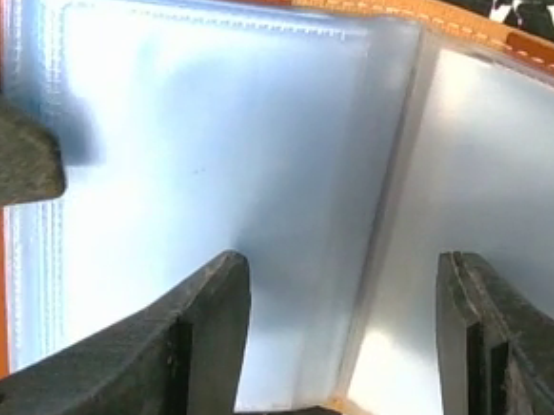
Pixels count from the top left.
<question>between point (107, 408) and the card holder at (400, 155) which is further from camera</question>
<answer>The card holder at (400, 155)</answer>
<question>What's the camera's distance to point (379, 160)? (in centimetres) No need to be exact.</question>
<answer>15 centimetres</answer>
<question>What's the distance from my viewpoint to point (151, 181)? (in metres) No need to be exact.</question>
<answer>0.14 metres</answer>
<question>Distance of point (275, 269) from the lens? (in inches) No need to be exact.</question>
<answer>6 inches</answer>
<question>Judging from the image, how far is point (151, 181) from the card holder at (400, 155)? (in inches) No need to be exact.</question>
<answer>2 inches</answer>
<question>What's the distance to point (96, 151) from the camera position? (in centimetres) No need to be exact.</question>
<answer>14 centimetres</answer>
